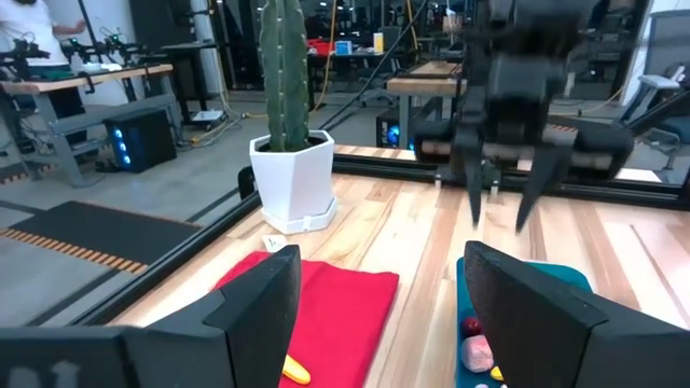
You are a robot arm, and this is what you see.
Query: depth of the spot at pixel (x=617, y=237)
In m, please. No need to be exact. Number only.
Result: 0.5
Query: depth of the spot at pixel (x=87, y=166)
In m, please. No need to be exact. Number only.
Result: 3.2
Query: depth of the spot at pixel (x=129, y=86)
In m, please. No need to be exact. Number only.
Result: 3.5
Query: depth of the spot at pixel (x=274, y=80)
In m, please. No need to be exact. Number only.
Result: 0.5
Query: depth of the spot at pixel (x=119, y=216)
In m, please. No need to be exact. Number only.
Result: 2.4
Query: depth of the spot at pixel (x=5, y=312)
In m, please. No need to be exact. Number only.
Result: 1.6
